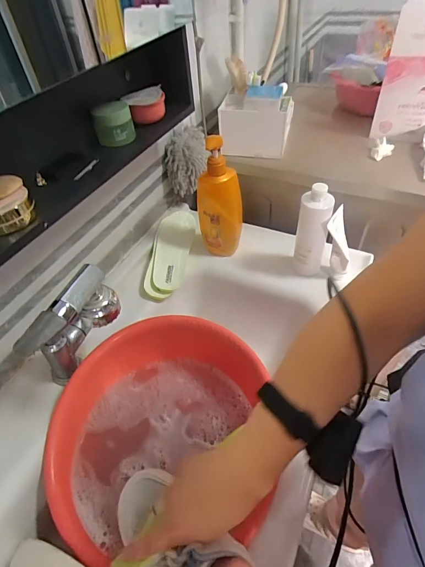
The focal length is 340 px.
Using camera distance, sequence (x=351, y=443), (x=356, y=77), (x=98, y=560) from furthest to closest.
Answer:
(x=356, y=77) → (x=98, y=560) → (x=351, y=443)

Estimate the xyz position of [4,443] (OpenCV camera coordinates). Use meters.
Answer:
(-0.333, 0.256, 0.539)

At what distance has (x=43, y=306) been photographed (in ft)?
1.94

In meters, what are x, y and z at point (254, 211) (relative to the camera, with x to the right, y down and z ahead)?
(0.118, -0.202, 0.944)

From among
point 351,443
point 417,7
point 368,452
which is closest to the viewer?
point 351,443

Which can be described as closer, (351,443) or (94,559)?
(351,443)

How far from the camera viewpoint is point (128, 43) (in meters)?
0.99

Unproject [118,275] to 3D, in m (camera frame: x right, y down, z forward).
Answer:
(-0.208, -0.018, 0.745)

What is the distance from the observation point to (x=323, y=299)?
28.44 inches

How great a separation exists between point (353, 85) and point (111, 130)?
25.82 inches

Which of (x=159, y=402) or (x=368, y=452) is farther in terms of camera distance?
(x=159, y=402)

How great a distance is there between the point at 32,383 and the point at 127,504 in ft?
0.89

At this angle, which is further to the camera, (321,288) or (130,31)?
(130,31)

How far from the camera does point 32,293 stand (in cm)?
57.2

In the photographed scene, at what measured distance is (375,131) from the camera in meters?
0.84

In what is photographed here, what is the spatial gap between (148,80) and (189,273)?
0.38m

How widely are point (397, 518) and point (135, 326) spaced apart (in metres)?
0.44

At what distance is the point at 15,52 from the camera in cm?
220.0

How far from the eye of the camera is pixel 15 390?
57.3 centimetres

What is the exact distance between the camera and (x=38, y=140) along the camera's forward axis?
1.671 feet

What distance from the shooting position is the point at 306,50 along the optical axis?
4.544 feet

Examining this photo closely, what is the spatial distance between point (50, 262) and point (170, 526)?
0.44 metres

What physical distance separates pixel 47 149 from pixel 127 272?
309 millimetres
